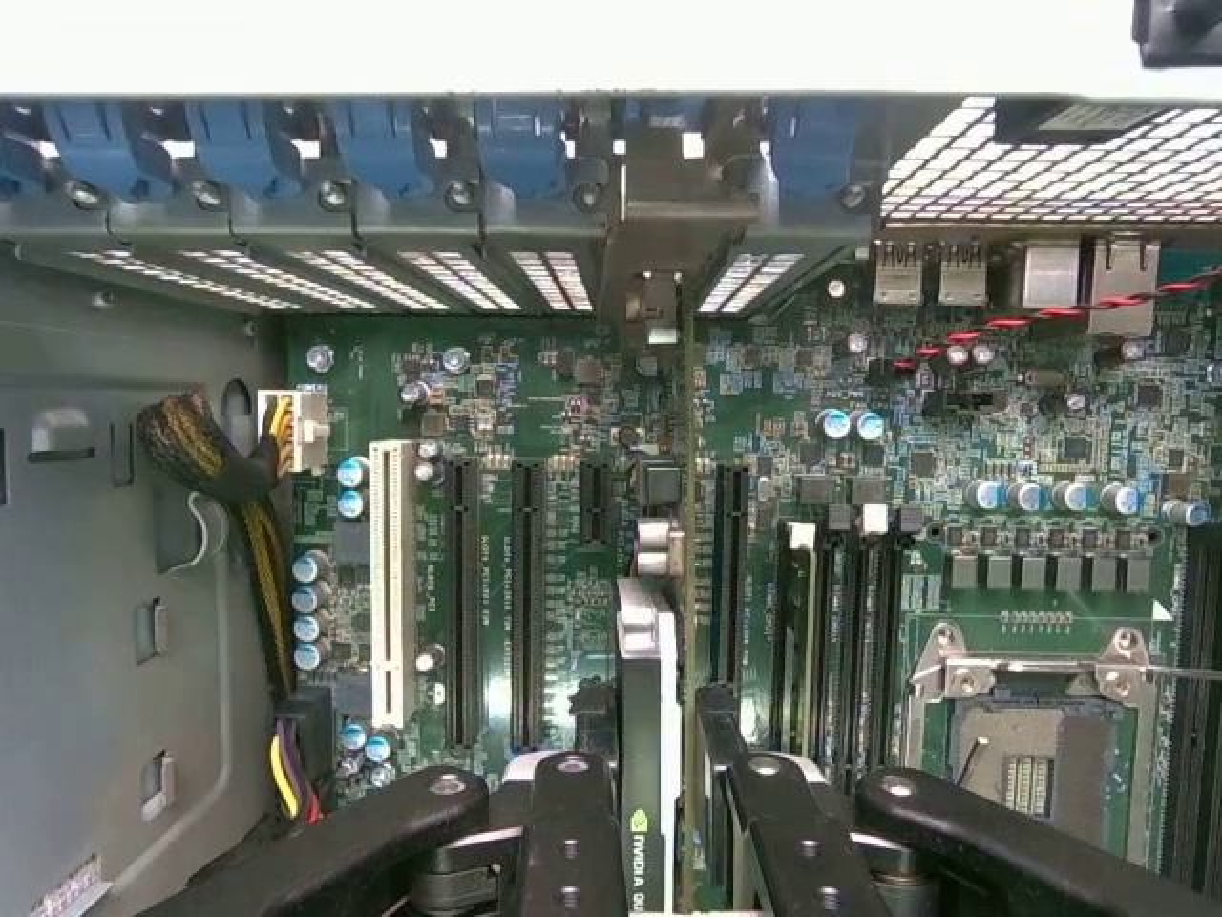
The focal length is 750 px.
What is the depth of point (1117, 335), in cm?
19.7
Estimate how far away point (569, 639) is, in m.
0.235
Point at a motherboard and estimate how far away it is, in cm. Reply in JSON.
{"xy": [936, 545], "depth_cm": 23.0}
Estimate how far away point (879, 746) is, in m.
0.234
